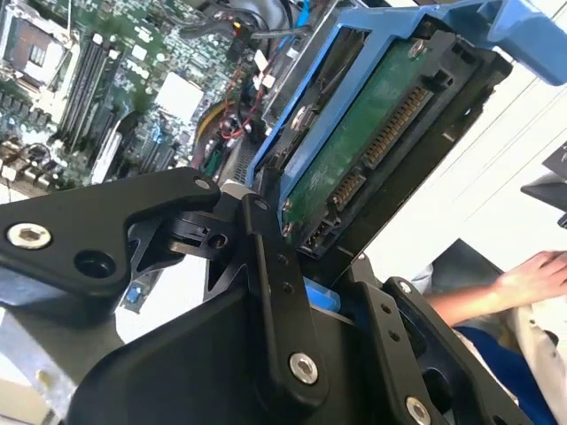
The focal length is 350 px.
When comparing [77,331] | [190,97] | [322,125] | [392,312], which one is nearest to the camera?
[77,331]

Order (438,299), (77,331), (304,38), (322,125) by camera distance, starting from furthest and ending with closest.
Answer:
(438,299), (304,38), (322,125), (77,331)

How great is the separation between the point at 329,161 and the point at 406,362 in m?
0.064

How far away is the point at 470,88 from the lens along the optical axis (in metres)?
0.086

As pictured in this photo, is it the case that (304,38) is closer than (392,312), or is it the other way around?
(392,312)

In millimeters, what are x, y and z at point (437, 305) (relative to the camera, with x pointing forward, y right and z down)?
(815, 359, 210)

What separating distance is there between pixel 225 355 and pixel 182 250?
0.041m

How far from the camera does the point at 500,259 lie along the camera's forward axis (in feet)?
2.339

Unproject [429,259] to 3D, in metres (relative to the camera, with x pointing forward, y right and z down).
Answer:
(0.575, 0.240, 0.073)

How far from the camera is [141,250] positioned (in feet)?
0.290

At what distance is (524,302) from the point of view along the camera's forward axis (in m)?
0.736

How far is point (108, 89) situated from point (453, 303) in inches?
31.16

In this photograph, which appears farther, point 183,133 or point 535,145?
point 535,145

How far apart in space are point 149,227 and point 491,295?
2.764 feet

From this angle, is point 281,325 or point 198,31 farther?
point 198,31

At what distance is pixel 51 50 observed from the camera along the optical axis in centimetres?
39.3

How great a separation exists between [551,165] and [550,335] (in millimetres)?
534

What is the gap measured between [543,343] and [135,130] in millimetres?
1020

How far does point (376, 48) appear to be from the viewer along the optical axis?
4.31 inches

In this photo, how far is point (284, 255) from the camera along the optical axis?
0.295ft

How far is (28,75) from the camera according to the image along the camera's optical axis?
408 millimetres

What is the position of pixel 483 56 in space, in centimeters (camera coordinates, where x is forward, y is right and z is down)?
(8.3, 4.7, -3.8)

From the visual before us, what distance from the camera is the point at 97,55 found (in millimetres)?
394
